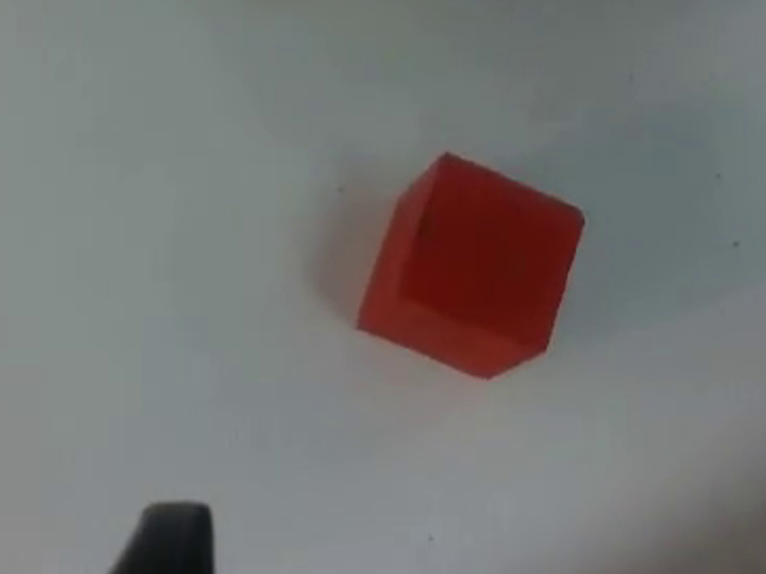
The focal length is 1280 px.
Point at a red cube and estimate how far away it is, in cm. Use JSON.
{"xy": [466, 287], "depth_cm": 38.3}
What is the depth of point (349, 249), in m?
0.432
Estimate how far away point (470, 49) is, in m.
0.462
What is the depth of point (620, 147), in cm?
46.0
